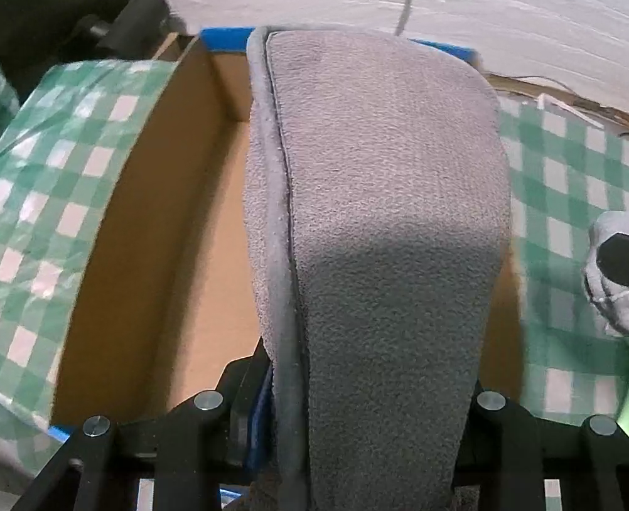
Work out how far point (x=365, y=10) is from point (x=227, y=81). Report lengths in meters.
Answer:
0.636
For point (x=519, y=68) and point (x=119, y=182), how much farther from the camera is the first in meters?
Answer:
0.591
At what distance from the camera does point (x=365, y=10) appear in meters?
Answer:
0.763
Quick check: how far is point (x=122, y=400) from point (x=85, y=305) in meters?
Answer:
0.078
Give me the difference in range between point (x=122, y=400) and point (x=85, y=305), the first being farther. Report lengths in meters.
Answer:
0.038
What's the range from the camera to point (x=79, y=378) in meters?
Answer:
0.178
is point (x=227, y=81) further away than 0.6 metres from cam
(Y/N)
Answer:
N
